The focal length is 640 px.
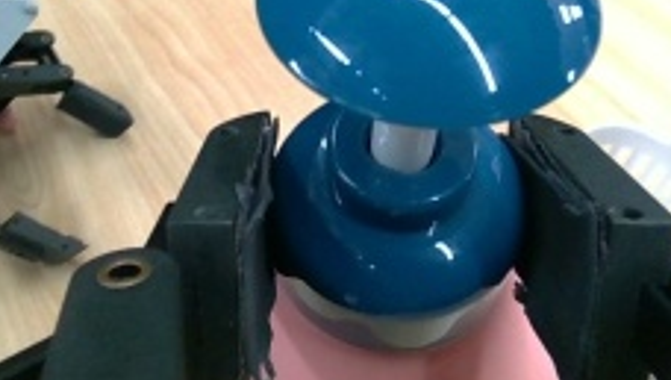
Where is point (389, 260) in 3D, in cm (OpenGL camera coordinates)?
(0.6, -0.8, -7.5)

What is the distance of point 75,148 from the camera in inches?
15.14

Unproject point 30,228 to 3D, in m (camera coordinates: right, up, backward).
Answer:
(-0.149, -0.018, -0.313)

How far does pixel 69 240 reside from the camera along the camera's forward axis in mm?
324

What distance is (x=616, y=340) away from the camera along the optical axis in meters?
0.07

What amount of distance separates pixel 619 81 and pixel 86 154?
1.114 ft

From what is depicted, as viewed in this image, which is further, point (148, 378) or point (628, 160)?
point (628, 160)

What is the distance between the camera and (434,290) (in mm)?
76

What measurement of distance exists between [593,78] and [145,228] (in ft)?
0.96

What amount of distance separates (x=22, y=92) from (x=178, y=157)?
9.2cm

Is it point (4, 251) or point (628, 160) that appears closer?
point (628, 160)

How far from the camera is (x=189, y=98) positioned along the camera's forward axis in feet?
1.33

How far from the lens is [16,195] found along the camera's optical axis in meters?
0.37

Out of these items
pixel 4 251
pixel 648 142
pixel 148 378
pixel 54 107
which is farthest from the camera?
pixel 54 107

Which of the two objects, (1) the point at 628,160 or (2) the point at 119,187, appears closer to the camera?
(1) the point at 628,160

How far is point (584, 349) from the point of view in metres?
0.08

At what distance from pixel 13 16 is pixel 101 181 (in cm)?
11.8

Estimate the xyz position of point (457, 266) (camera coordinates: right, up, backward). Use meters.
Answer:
(0.014, -0.009, -0.076)

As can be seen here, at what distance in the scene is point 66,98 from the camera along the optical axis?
1.177ft

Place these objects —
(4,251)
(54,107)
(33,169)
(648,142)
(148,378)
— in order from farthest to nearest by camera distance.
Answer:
(54,107)
(33,169)
(4,251)
(648,142)
(148,378)

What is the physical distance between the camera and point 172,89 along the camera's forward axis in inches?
16.13

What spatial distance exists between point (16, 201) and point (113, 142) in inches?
2.48
